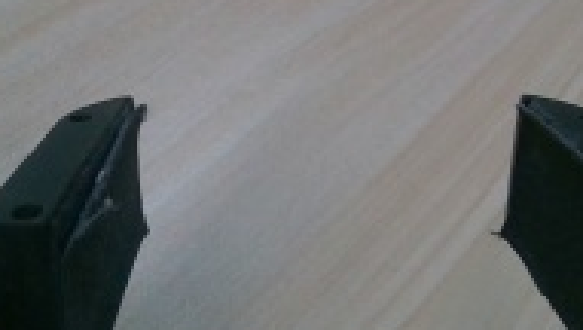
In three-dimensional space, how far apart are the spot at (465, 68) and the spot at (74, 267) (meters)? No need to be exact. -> approx 0.15 meters
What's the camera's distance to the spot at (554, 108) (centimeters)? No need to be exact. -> About 9 centimeters.
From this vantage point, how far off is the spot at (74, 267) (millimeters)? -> The depth is 72 millimeters.
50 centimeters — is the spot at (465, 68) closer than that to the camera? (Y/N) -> Y.
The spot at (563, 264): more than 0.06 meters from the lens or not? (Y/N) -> Y.
